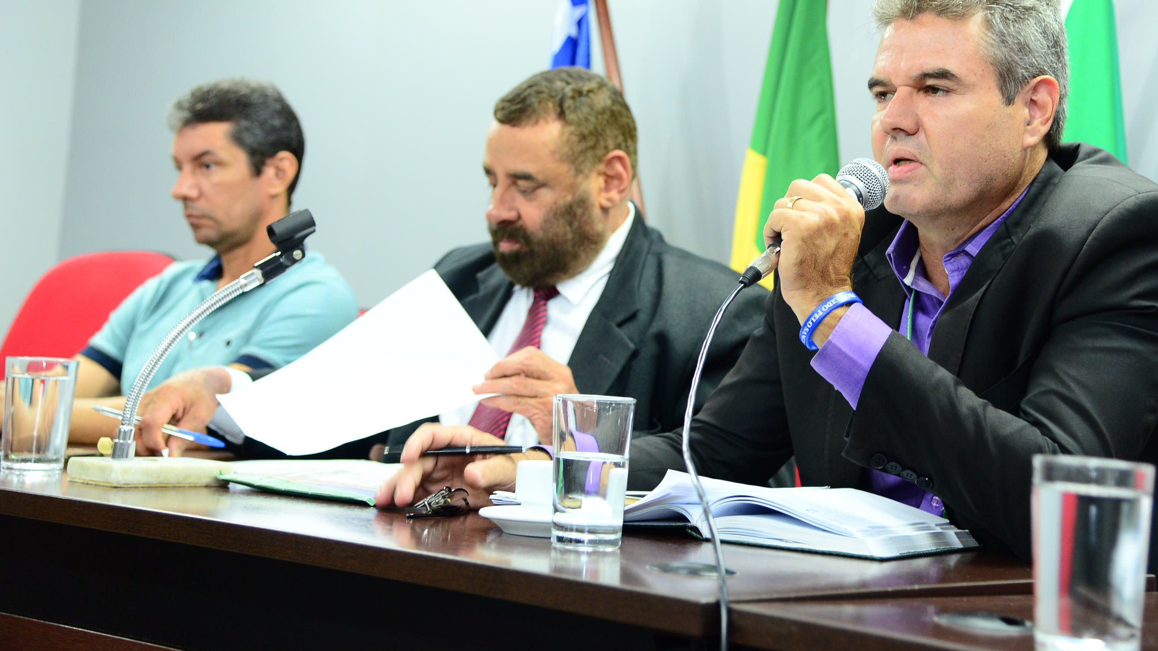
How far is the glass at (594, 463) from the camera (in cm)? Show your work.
Opposite edges: (595, 395), (585, 551)
Actual span across the line of sight ≈ 13.1 cm
Apparent span = √((595 - 585)² + (551 - 395)²) = 156 px
Focal length ≈ 2090 px
Distance = focal length · actual span / apparent span = 2090 · 13.1 / 156 = 175.5 cm
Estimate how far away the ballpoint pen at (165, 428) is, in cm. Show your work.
Opposite edges: (92, 406), (225, 445)
Actual span across the line of sight ≈ 15.1 cm
Apparent span = √((225 - 92)² + (445 - 406)²) = 139 px
Distance = focal length · actual span / apparent span = 2090 · 15.1 / 139 = 227.0 cm
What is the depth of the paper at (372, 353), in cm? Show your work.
Opposite edges: (236, 442), (469, 314)
Actual span across the line of sight ≈ 29.7 cm
Apparent span = √((469 - 236)² + (442 - 314)²) = 266 px
Distance = focal length · actual span / apparent span = 2090 · 29.7 / 266 = 233.4 cm
